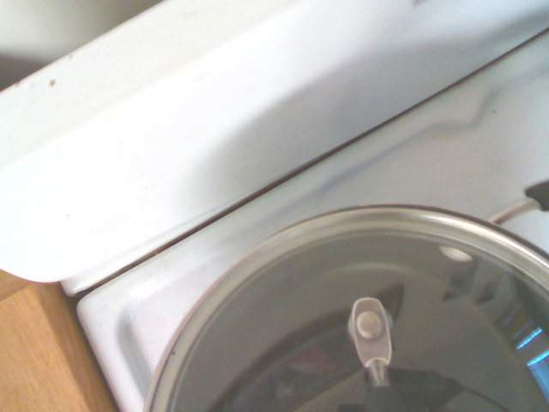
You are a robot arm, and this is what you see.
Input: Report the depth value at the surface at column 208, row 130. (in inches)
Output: 8.7 inches
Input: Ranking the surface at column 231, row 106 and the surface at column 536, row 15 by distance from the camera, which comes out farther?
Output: The surface at column 536, row 15
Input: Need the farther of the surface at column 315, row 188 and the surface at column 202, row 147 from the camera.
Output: The surface at column 315, row 188
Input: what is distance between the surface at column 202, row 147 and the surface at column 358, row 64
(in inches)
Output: 3.1 inches
